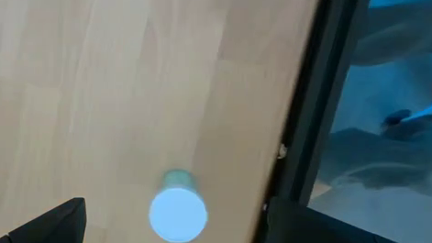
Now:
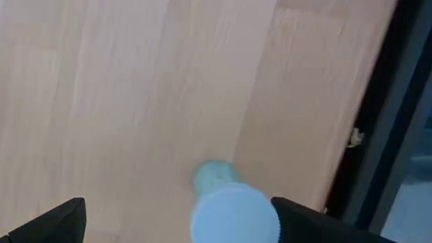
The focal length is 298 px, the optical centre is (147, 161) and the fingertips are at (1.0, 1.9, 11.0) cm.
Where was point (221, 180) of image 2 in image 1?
[180, 185]
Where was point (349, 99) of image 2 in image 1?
[275, 123]
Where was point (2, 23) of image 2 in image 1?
[16, 69]
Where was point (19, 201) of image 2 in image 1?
[28, 201]
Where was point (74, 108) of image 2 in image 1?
[71, 130]
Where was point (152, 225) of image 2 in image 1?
[132, 220]
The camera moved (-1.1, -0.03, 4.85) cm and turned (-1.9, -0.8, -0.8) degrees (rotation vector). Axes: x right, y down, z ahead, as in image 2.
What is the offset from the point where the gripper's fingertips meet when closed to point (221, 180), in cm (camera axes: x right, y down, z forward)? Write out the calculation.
Match in image 1: (180, 185)
Lens distortion: small
Without the rotation = (180, 185) rotated by (1.9, 0.8, 0.8) degrees = (184, 176)
Shift in x = 184 - 221 = -37 px
Pixels from centre = 184 - 147 = 37 px
Depth = (focal length * move right - pixels from centre * move ahead) / shift = (298 * (-1.1) - 37 * 4.85) / (-37) = (-327.8 - 179.45) / (-37) = -507.25 / (-37) = 13.7 cm
Right of the camera = (x - centre x) * depth / focal length = (221 - 147) * 13.7 / 298 = 3.4 cm
Down from the camera = (y - centre y) * depth / focal length = (180 - 161) * 13.7 / 298 = 0.9 cm
From the fingertips = (right, down, depth) - fingertips = (3.4, 0.9, 13.7) - (1.0, 1.9, 11.0) = (2.4, -1.0, 2.7) cm
Would closing now pinch that exact spot? no
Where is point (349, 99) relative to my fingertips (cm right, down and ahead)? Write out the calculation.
Match in image 1: (275, 123)
Lens distortion: small
Without the rotation = (275, 123) rotated by (1.9, 0.8, 0.8) degrees = (281, 114)
Shift in x = 281 - 349 = -68 px
Pixels from centre = 281 - 147 = 134 px
Depth = (focal length * move right - pixels from centre * move ahead) / shift = (298 * (-1.1) - 134 * 4.85) / (-68) = (-327.8 - 649.9) / (-68) = -977.7 / (-68) = 14.4 cm
Right of the camera = (x - centre x) * depth / focal length = (349 - 147) * 14.4 / 298 = 9.8 cm
Down from the camera = (y - centre y) * depth / focal length = (99 - 161) * 14.4 / 298 = -3.0 cm
From the fingertips = (right, down, depth) - fingertips = (9.8, -3.0, 14.4) - (1.0, 1.9, 11.0) = (8.8, -4.9, 3.4) cm
Would closing now pinch that exact spot? no
